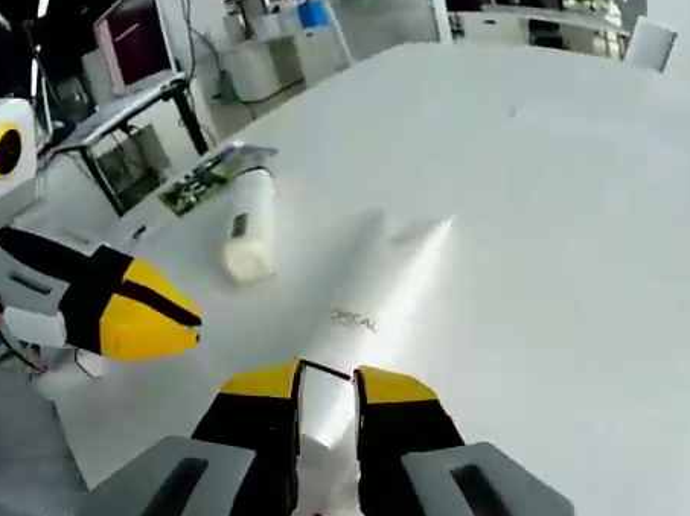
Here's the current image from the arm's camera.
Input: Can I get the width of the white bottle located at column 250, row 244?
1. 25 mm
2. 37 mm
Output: 2. 37 mm
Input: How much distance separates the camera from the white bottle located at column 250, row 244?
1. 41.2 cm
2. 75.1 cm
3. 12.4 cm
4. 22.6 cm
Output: 4. 22.6 cm
